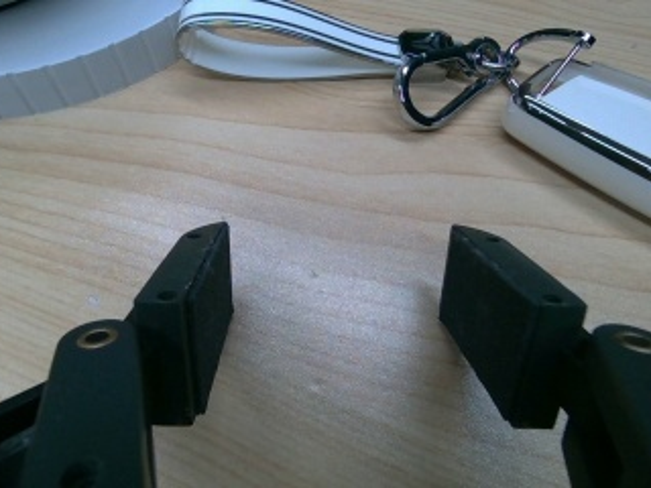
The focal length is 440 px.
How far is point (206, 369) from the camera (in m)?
0.07
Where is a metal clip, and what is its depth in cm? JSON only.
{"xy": [428, 45], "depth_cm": 14.4}
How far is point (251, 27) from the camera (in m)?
0.13
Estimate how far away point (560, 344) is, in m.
0.07
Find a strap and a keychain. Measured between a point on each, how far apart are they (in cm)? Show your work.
Strap: at (348, 51), depth ≈ 13.8 cm
Keychain: at (633, 137), depth ≈ 11.9 cm
Offset in the image plane ≈ 8.2 cm
Depth offset = 13.8 − 11.9 = 1.9 cm
Distance = √(offset in the image plane² + depth offset²) = √(8.2² + 1.9²) = 8.4 cm
